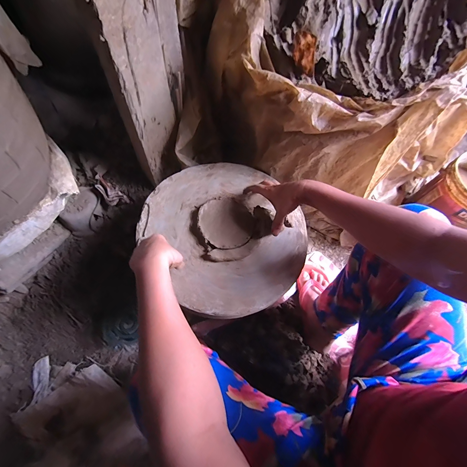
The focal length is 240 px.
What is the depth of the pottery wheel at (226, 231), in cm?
50.3
